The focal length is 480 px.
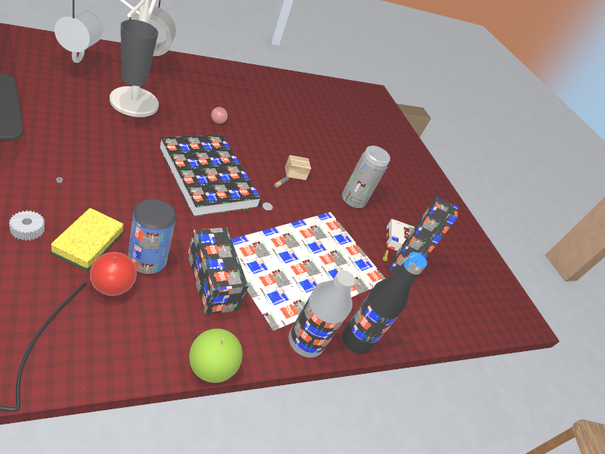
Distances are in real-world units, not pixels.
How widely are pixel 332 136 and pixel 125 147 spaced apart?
0.558 meters

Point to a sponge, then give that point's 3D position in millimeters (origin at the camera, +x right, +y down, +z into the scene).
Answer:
(87, 239), at (-359, 21, 803)

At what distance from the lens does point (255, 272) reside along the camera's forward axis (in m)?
0.906

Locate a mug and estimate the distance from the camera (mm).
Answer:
[79,32], 1020 mm

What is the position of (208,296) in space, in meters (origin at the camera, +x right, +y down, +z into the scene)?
(-0.154, 0.113, 0.785)

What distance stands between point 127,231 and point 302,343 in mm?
377

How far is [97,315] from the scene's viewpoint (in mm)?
744

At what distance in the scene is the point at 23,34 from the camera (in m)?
1.186

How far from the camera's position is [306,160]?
114.1 centimetres

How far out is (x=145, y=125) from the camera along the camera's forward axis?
1.098m

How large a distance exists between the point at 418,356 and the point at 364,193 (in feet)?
1.270

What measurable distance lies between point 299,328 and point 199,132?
0.583 metres

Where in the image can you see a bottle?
[382,306]

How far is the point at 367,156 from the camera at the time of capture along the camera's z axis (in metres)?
1.051

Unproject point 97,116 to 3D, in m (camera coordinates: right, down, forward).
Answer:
(-0.455, -0.246, 1.067)

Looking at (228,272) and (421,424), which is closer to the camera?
(228,272)

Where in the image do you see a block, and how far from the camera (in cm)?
(297, 167), 112.0 cm

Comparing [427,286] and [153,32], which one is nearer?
[153,32]

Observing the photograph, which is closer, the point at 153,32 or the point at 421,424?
the point at 153,32

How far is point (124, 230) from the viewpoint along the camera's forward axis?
2.869ft

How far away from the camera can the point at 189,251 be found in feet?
2.851
